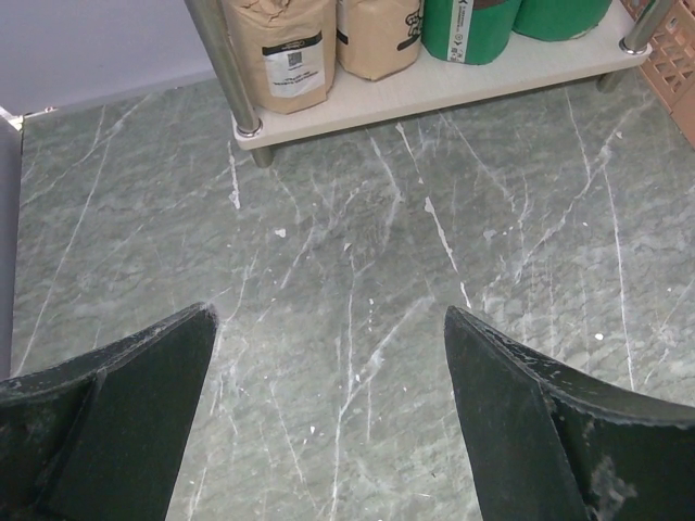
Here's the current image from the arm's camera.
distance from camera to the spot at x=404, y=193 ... 51.4 centimetres
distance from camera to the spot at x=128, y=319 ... 47.4 centimetres
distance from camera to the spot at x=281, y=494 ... 40.0 centimetres
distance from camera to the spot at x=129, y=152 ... 56.4 centimetres
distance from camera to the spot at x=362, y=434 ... 41.5 centimetres
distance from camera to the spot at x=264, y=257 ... 49.3 centimetres
